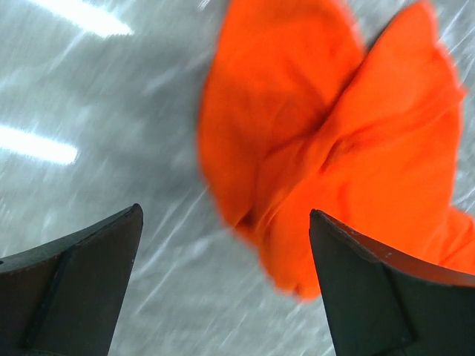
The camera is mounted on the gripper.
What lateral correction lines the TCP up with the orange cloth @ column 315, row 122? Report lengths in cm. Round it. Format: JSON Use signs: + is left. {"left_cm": -7}
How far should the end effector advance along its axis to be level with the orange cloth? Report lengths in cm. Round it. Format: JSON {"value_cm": 9}
